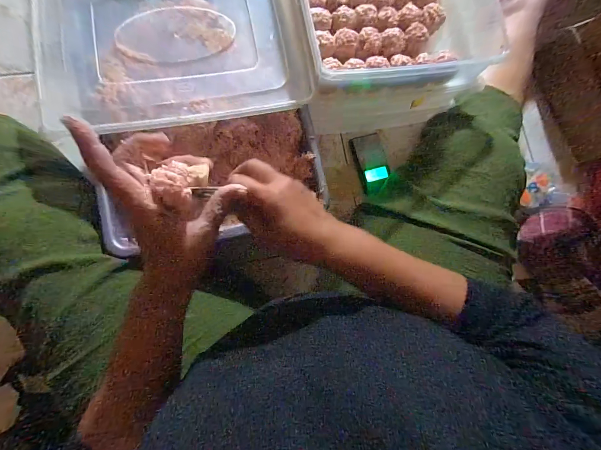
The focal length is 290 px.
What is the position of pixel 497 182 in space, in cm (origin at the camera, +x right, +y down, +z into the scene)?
(28.7, -6.2, 42.7)

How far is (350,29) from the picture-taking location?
41.6 centimetres

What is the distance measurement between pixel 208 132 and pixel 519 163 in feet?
1.550

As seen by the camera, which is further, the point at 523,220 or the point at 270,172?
the point at 523,220

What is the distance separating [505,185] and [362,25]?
0.316 meters

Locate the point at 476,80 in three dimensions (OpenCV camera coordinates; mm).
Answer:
(284, -234, 472)

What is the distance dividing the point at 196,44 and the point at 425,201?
0.413m

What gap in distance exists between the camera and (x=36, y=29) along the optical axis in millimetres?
386

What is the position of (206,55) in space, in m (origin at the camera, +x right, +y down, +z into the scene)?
(-0.138, -0.247, 0.426)

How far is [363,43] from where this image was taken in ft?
1.387

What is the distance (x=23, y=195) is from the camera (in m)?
0.381

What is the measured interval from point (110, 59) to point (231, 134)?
0.605ft

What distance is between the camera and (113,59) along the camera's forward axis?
403 millimetres

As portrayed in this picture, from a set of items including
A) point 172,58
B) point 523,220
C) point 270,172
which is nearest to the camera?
point 270,172

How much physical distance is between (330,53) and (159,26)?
249 mm

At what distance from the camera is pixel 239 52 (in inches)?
16.89

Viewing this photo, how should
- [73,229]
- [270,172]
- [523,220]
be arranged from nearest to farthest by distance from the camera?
[270,172] < [73,229] < [523,220]

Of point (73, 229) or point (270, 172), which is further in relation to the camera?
point (73, 229)

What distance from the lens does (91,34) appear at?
16.11 inches

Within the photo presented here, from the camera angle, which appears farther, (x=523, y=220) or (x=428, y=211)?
(x=523, y=220)

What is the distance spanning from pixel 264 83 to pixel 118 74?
7.81 inches

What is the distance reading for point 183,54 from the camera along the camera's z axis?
0.422 meters

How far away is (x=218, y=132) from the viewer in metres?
0.442
